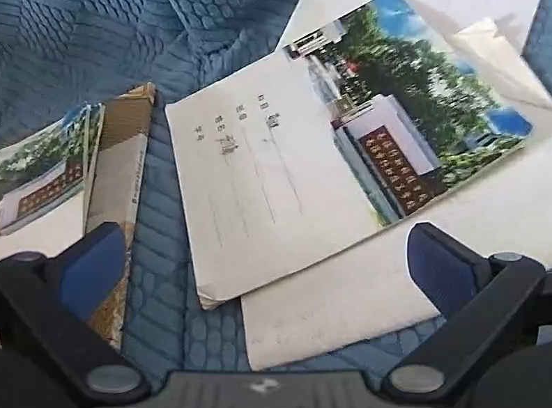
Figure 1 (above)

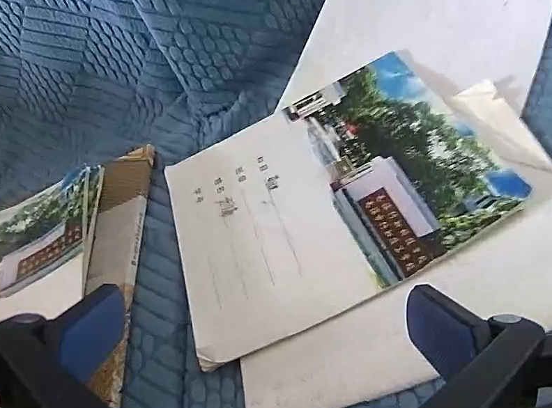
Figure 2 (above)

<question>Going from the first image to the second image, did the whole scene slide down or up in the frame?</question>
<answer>down</answer>
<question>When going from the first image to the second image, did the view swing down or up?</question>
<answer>up</answer>
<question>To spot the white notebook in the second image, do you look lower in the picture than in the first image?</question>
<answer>yes</answer>
